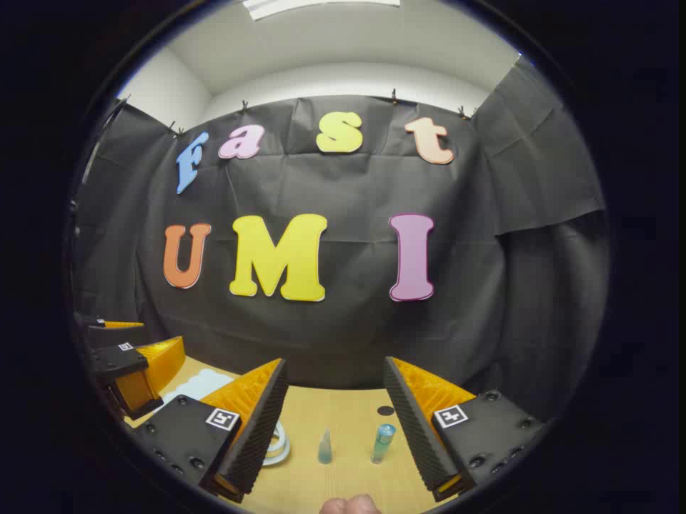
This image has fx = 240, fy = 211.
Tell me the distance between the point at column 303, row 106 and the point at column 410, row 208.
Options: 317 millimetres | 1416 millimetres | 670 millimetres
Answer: 670 millimetres
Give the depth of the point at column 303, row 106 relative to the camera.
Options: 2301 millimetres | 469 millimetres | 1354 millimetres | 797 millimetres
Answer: 797 millimetres
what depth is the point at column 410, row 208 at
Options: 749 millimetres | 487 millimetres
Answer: 749 millimetres
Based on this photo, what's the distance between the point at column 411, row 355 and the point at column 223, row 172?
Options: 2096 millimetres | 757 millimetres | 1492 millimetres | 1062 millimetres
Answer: 1062 millimetres
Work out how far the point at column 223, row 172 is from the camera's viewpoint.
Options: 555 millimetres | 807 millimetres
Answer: 807 millimetres
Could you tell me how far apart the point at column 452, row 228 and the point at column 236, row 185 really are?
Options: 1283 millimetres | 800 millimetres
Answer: 800 millimetres
